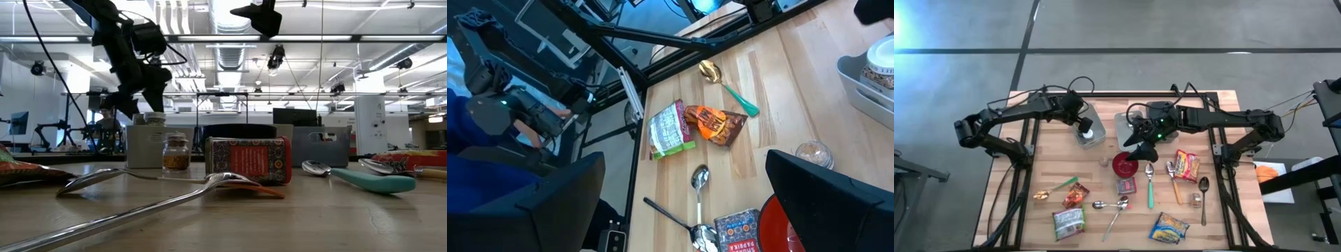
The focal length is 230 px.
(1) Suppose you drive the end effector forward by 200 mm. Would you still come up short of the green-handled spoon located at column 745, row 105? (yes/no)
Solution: yes
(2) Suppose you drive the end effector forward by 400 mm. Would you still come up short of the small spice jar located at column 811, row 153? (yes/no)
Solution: no
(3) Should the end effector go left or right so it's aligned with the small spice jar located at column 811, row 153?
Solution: right
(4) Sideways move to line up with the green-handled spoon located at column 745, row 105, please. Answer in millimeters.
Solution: 137 right
